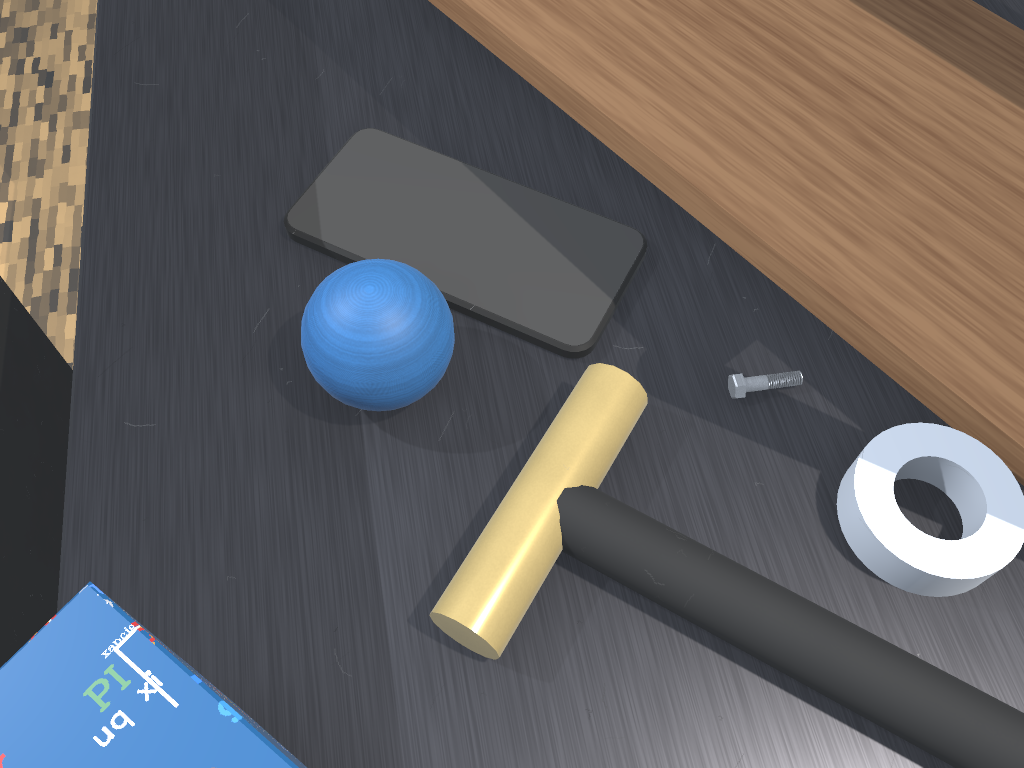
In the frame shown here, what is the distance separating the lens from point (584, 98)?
1.380ft

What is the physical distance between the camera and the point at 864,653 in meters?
0.281

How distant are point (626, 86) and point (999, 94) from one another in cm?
17.6

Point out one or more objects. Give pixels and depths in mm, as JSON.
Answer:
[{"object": "ball", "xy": [377, 334], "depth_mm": 308}, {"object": "hammer", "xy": [698, 589], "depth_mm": 292}]

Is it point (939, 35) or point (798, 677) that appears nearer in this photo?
point (798, 677)

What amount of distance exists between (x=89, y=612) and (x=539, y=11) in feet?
1.214

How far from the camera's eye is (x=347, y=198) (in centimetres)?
39.8

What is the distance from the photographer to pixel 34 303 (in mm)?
1254

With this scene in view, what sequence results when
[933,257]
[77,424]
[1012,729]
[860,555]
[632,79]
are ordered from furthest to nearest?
[632,79]
[933,257]
[77,424]
[860,555]
[1012,729]

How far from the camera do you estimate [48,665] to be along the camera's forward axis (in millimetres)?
178

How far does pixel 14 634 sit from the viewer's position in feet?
2.827

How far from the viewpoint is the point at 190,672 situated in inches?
7.02

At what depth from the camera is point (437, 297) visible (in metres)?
0.326

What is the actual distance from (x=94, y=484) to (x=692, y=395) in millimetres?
230

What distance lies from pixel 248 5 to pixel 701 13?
9.34 inches

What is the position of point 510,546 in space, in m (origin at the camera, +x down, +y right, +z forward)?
(0.053, 0.000, 0.296)

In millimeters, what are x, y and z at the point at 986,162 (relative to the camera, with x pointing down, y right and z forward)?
(-99, 212, 402)

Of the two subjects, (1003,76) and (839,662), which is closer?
(839,662)
